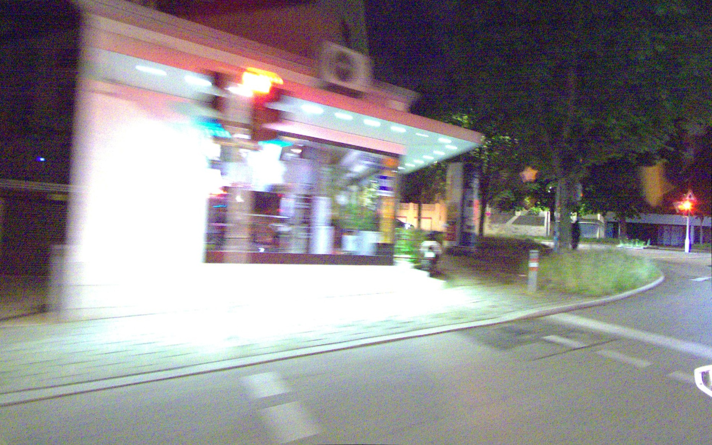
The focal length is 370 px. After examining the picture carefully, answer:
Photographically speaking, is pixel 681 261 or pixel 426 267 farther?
pixel 681 261

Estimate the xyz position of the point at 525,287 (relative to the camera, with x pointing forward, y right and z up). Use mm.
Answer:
(7869, 3597, -1283)

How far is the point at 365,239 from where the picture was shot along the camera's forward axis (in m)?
7.39

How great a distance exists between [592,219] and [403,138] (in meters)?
44.2

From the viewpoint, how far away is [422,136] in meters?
7.17

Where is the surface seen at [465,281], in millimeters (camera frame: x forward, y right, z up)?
(8599, 2507, -1269)

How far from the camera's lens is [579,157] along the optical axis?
41.1 feet

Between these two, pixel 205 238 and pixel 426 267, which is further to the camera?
pixel 426 267

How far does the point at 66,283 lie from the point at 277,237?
325 centimetres

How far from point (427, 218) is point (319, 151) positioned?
40.0 m

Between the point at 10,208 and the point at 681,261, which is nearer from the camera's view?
the point at 10,208

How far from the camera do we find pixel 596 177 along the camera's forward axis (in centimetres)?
3218

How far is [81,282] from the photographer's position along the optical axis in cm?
496

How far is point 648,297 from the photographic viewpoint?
25.6 ft

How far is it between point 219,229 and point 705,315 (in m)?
8.85

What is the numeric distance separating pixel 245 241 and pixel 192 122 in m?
2.17

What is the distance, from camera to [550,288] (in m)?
7.85

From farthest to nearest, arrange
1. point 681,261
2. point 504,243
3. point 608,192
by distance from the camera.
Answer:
point 608,192
point 504,243
point 681,261

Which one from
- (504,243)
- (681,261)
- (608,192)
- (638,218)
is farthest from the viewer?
(638,218)

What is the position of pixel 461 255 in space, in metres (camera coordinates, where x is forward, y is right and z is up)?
(14.62, 4.10, -1.17)

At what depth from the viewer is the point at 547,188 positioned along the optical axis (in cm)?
3481

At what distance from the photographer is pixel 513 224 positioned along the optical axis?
144 ft

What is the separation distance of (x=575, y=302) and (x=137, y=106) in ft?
26.8
